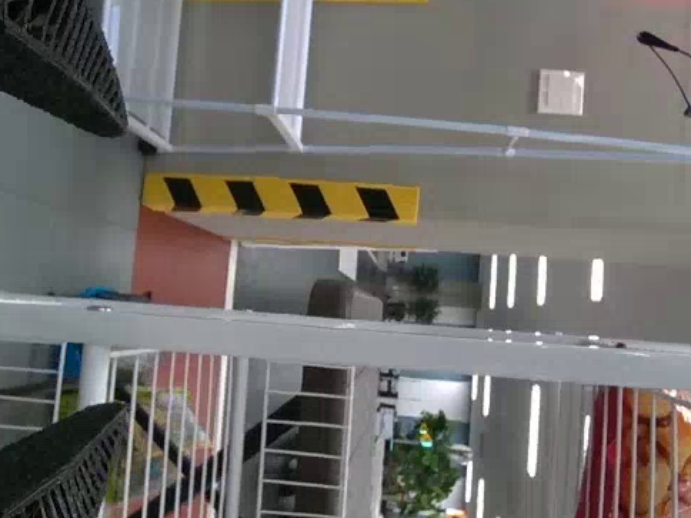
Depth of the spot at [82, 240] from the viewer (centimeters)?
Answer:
It's 136.3 centimeters away.
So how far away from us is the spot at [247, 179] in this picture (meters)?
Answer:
The spot at [247, 179] sits about 1.632 meters away.
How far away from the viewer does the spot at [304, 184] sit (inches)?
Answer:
Roughly 63.7 inches from the viewpoint.
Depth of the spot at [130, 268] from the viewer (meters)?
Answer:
Around 1.564 meters.
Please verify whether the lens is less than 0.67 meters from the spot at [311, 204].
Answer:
no
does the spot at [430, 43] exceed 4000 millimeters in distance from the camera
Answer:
no
